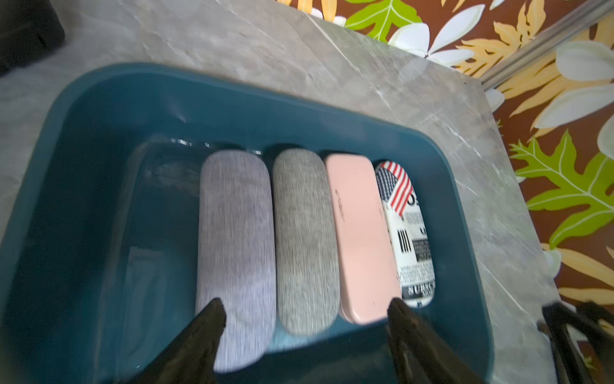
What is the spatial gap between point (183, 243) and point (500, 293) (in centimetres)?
46.9

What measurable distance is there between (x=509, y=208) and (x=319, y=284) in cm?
47.5

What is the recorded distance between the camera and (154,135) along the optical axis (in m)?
0.187

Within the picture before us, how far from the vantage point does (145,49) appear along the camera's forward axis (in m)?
0.222

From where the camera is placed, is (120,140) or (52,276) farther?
(120,140)

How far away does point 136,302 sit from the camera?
16.2 centimetres

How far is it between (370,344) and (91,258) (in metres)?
0.259

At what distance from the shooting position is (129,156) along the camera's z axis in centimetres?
17.9

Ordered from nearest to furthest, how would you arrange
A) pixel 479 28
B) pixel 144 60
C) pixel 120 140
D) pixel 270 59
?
pixel 120 140 < pixel 144 60 < pixel 270 59 < pixel 479 28

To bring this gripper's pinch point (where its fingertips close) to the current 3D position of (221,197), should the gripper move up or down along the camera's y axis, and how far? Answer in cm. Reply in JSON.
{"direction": "up", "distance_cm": 4.4}

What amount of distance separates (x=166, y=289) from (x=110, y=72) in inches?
5.84

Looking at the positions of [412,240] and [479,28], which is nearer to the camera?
[412,240]

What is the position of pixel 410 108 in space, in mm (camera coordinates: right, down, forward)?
(191, -136, 388)

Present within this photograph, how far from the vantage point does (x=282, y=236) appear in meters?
0.187

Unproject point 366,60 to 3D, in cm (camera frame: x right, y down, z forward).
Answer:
(10.8, -21.1, 37.5)

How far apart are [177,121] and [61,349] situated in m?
0.160

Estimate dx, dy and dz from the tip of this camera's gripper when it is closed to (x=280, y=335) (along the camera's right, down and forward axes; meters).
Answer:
(-0.023, 0.075, 0.101)

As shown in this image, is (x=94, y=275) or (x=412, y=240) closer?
(x=94, y=275)

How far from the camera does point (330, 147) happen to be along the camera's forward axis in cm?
24.7

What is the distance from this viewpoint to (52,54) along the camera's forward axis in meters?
0.187

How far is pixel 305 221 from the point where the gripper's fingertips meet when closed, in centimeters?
10.4

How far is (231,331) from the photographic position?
149 millimetres

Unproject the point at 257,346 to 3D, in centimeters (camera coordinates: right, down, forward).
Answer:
(-3.5, 10.8, 15.8)

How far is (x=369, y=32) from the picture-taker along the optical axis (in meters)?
0.423

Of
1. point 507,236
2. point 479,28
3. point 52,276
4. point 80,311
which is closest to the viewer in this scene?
point 52,276

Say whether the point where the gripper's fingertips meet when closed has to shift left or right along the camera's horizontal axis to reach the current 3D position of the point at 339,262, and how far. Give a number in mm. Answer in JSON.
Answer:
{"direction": "right", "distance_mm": 33}

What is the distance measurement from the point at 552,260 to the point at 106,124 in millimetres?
785
